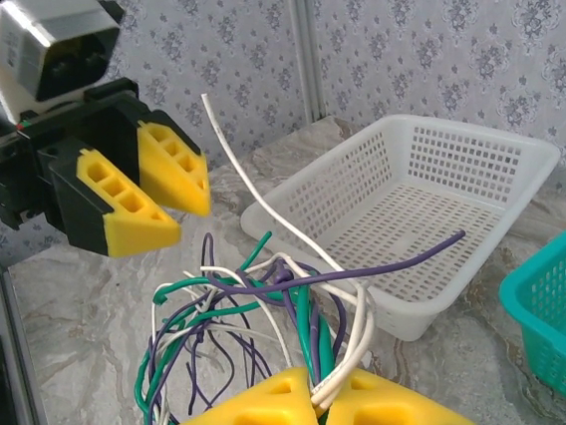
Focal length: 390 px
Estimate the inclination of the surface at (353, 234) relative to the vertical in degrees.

90

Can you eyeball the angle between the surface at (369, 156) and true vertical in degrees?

13

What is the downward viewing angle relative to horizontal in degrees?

34

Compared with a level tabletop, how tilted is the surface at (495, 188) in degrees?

74

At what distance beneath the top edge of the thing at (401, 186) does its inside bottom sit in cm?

10.0

